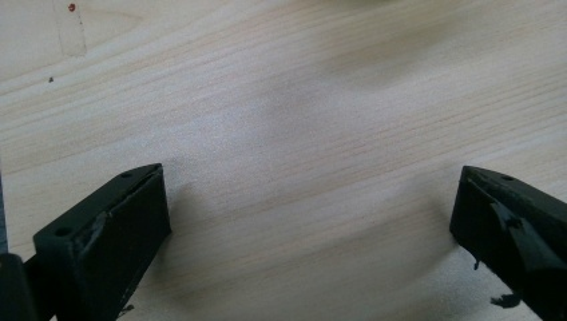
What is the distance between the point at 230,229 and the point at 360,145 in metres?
0.055

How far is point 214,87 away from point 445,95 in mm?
87

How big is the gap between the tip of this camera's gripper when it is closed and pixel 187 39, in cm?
7.4

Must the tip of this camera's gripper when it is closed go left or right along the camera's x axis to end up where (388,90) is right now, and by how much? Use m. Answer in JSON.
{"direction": "right", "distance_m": 0.030}

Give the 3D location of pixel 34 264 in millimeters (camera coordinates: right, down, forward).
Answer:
(-49, 20, 57)

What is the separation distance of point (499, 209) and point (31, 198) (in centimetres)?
14.6

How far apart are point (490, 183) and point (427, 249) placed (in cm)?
3.4

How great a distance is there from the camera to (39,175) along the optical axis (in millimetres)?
104

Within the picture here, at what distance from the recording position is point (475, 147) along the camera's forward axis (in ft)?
0.340

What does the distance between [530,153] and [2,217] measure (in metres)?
0.189

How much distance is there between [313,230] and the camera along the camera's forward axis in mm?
99

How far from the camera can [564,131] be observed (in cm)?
10.5

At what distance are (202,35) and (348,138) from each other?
71mm

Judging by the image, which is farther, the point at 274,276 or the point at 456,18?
the point at 456,18

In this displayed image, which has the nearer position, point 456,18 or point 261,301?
point 261,301

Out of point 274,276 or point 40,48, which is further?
point 40,48

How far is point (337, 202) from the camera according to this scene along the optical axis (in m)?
0.101

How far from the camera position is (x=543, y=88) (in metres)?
0.108

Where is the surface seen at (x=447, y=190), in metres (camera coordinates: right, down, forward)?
(0.057, 0.010, 0.101)

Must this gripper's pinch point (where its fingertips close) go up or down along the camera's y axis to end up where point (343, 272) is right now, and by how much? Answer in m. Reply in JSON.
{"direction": "down", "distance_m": 0.029}

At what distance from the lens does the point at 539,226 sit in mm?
61

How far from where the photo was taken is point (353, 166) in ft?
0.339

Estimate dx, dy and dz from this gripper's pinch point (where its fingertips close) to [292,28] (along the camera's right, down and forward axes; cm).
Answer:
(-0.6, -6.0, 0.3)

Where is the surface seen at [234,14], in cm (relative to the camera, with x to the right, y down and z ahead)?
(-2.0, -6.0, 11.8)

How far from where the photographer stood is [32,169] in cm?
10.5
